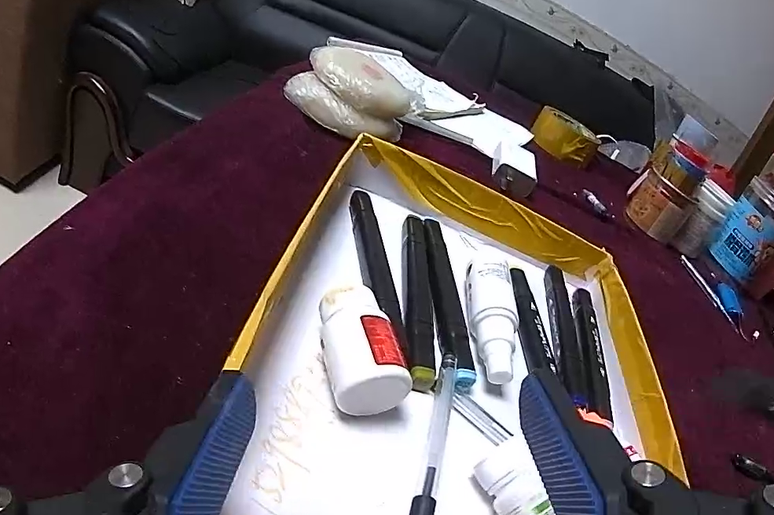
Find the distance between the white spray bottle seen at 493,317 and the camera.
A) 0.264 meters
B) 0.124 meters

A) 0.264 meters

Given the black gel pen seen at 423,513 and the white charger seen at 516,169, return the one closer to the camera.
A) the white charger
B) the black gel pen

B) the black gel pen

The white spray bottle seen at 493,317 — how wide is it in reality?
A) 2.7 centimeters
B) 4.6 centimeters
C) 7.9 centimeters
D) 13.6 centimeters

A) 2.7 centimeters

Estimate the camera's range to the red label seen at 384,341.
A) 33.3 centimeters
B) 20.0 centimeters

B) 20.0 centimeters

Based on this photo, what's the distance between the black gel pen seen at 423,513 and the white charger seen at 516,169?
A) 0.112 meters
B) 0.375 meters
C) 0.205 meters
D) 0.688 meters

B) 0.375 meters

